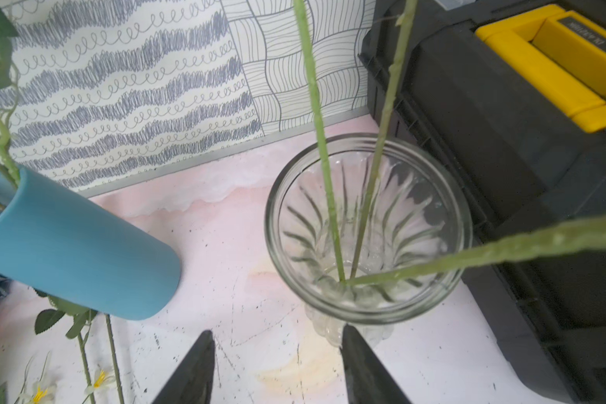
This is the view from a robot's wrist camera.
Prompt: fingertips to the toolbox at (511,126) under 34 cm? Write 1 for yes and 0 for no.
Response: 1

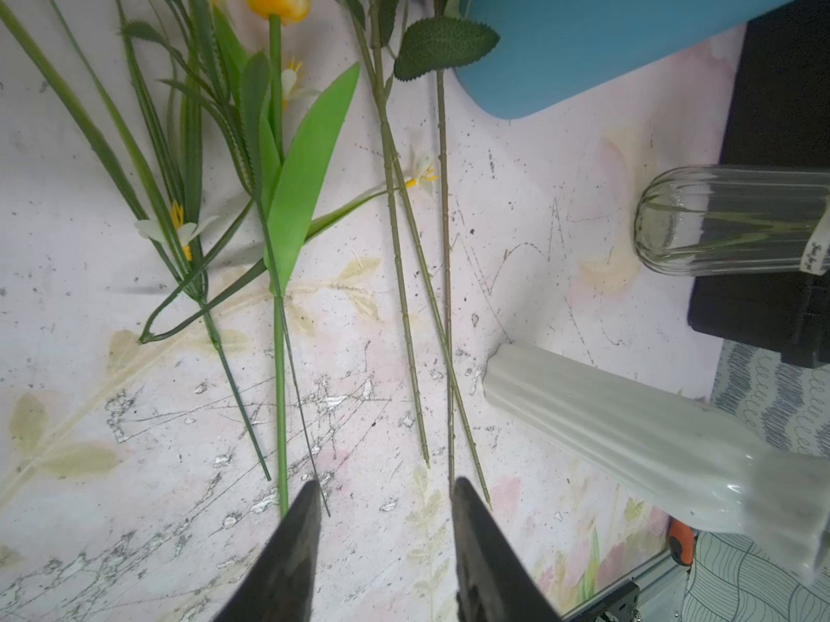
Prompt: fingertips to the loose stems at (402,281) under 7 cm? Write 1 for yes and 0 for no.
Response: 0

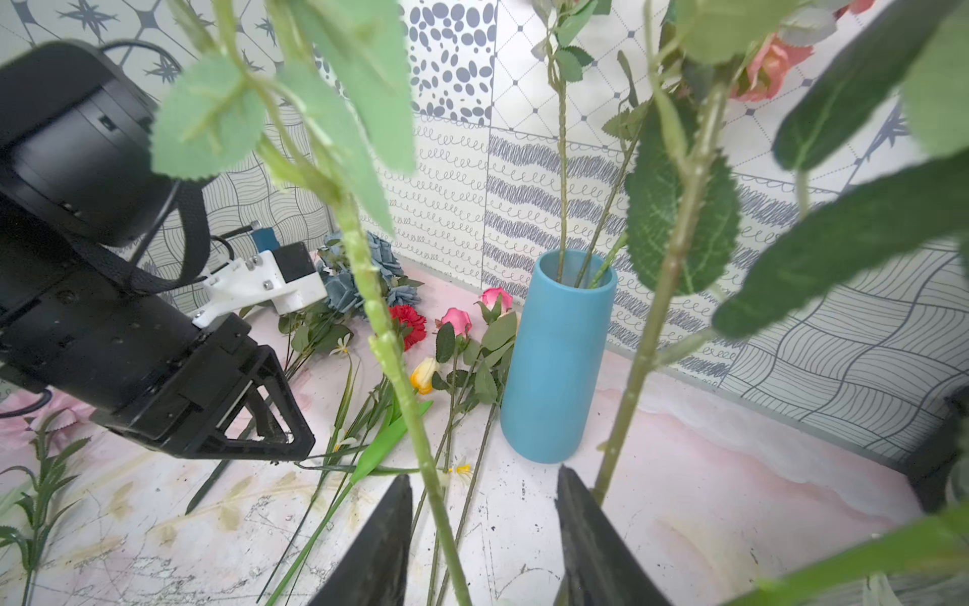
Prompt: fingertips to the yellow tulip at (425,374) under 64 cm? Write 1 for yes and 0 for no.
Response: 1

